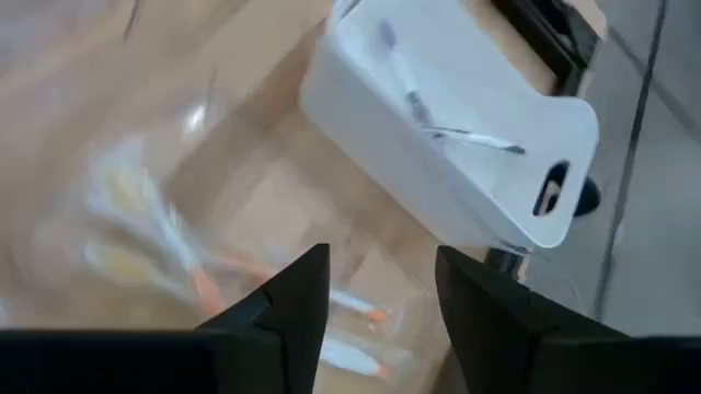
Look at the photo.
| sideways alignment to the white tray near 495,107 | 11.0 cm to the right |
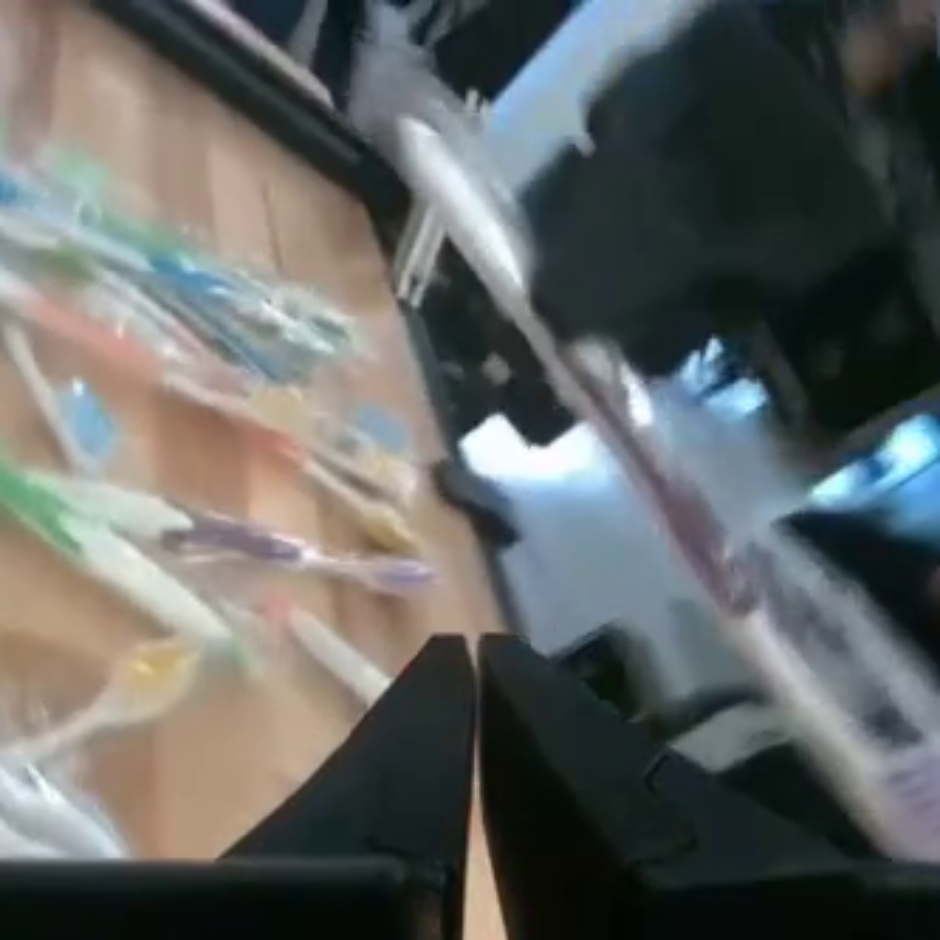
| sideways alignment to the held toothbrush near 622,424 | 3.3 cm to the right |
